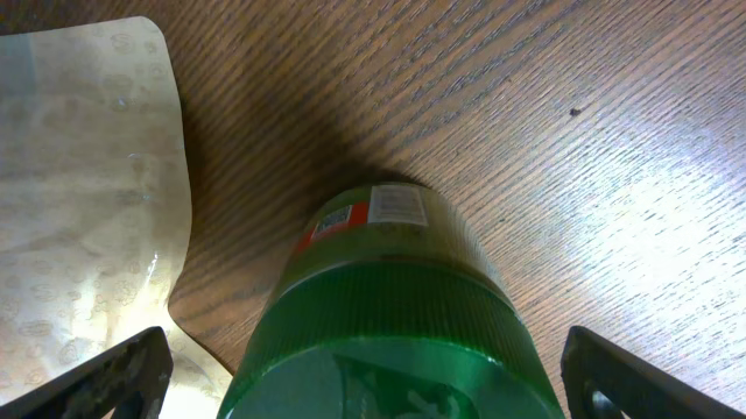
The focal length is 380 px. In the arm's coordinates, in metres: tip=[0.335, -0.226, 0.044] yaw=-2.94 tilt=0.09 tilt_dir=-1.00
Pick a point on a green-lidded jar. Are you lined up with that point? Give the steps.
Green-lidded jar: pixel (392, 339)
Spot straight below the gripper: (374, 252)
Error right in the image ≈ 0.004 m
Error up in the image ≈ 0.026 m (measured parallel to the ground, though from here the point appears below the landing spot)
Image right, in the arm's axes = (cos(yaw), sin(yaw)) = (cos(-2.94), sin(-2.94)) = (-0.980, -0.200)
Image up, in the arm's axes = (-sin(yaw), cos(yaw)) = (0.200, -0.980)
Move = error right · image right + error up · image up = 0.004 · (-0.980, -0.200) + 0.026 · (0.200, -0.980) = (0.001, -0.026) m
New position = tip + move = (0.335, -0.226) + (0.001, -0.026) = (0.336, -0.252) m
Distance to move = √(0.001² + (-0.026)²) = 0.026 m
Lined up (within 0.02 m)? 0.026 ≥ 0.02, so no
